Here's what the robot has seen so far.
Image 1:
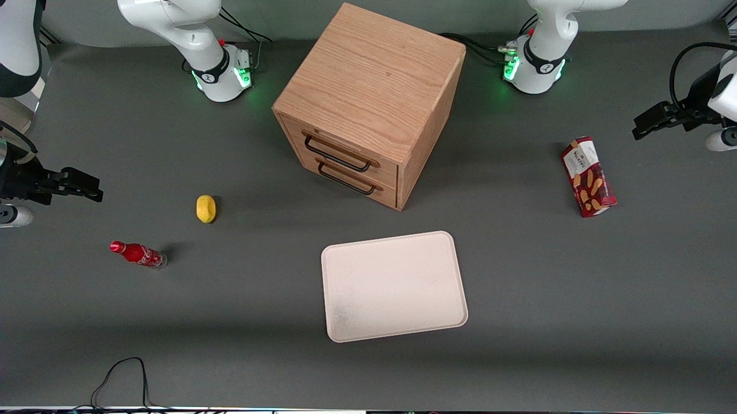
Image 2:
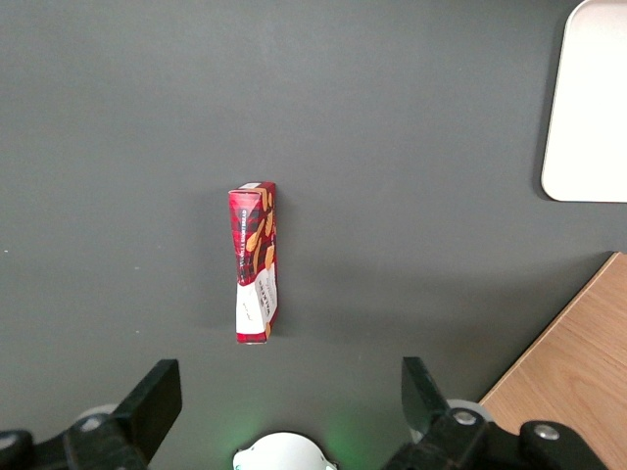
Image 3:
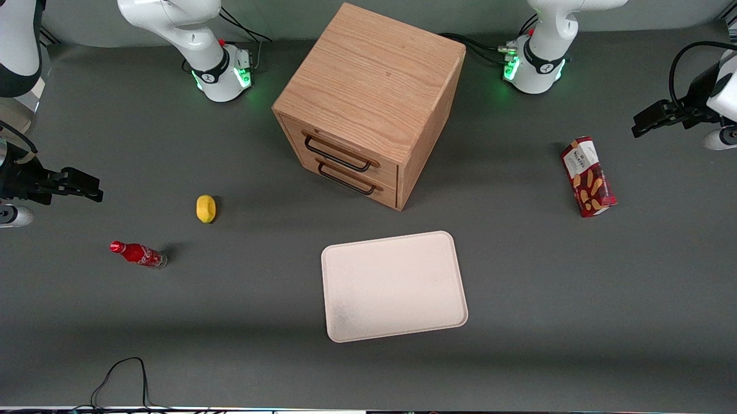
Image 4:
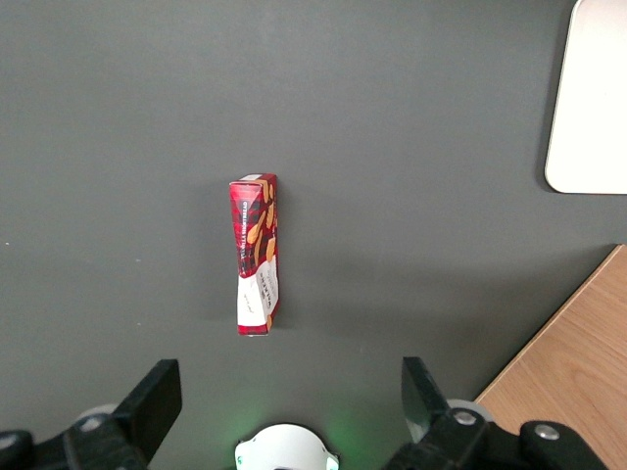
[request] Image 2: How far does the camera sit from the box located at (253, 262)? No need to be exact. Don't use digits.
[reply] Fifty centimetres
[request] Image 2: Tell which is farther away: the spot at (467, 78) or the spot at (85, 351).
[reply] The spot at (85, 351)
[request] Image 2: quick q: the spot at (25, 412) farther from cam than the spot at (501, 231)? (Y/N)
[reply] Y
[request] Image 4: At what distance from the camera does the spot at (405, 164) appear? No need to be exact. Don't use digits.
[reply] Fifty-six centimetres
